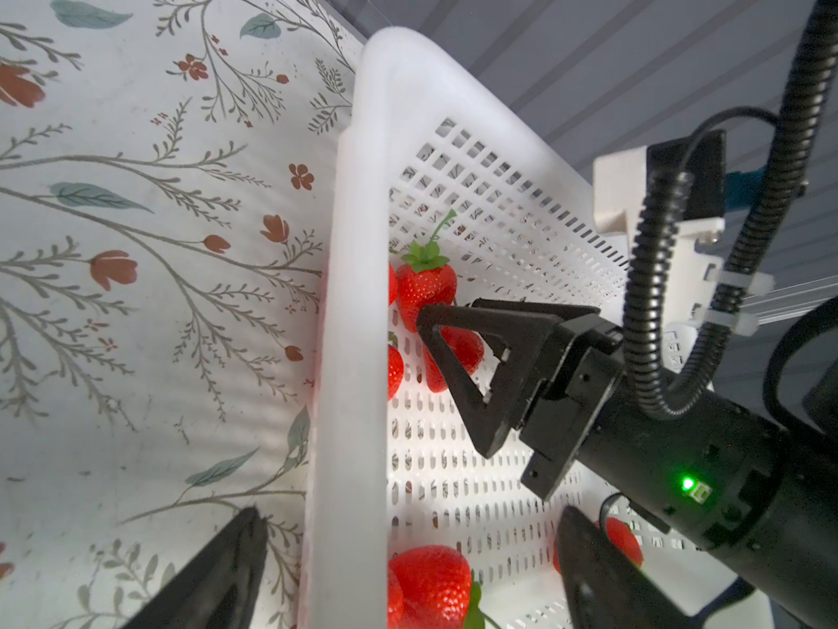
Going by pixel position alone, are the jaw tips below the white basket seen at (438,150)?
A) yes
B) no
A) yes
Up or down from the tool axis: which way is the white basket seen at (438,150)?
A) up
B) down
A) up
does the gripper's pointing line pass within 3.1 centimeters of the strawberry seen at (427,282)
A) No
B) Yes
B) Yes
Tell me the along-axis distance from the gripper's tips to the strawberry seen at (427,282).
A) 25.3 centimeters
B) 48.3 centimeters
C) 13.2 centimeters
C) 13.2 centimeters
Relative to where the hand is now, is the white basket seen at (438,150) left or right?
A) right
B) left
A) right
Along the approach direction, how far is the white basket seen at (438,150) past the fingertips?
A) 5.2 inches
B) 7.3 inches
A) 5.2 inches
